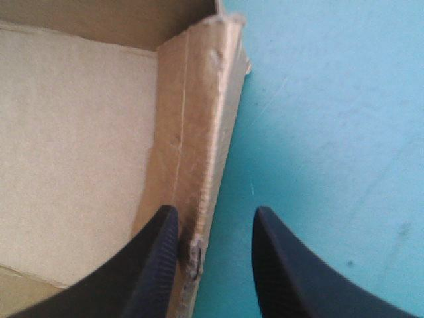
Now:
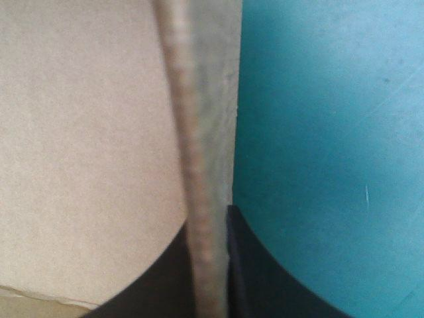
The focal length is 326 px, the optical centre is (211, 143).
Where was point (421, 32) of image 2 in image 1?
[269, 73]
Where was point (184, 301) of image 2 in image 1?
on the gripper
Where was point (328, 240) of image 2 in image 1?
[228, 233]
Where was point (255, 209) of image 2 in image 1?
hidden
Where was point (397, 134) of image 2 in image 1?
[264, 144]
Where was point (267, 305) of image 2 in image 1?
on the gripper
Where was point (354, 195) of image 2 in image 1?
[242, 194]
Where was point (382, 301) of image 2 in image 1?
hidden
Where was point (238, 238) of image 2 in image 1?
on the gripper
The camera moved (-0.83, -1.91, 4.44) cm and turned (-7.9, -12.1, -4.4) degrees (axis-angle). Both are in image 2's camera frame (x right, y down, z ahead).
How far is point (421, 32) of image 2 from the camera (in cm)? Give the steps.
In image 1: (269, 73)
Lens distortion: small
Corrected for the turn = (269, 73) rotated by (7.9, 12.1, 4.4) degrees = (356, 26)
Shift in x = 356 − 421 = -65 px
Pixels from centre = 356 − 211 = 145 px
Depth = (focal length × move right − pixels from centre × move ahead) ÷ shift = (326 × (-0.83) − 145 × 4.44) ÷ (-65) = (-270.58 − 643.8) ÷ (-65) = -914.38 ÷ (-65) = 14.1 cm
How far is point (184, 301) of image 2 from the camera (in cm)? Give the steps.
In image 1: it moves with the camera, so can't triangulate
Estimated depth ≈ 6.3 cm
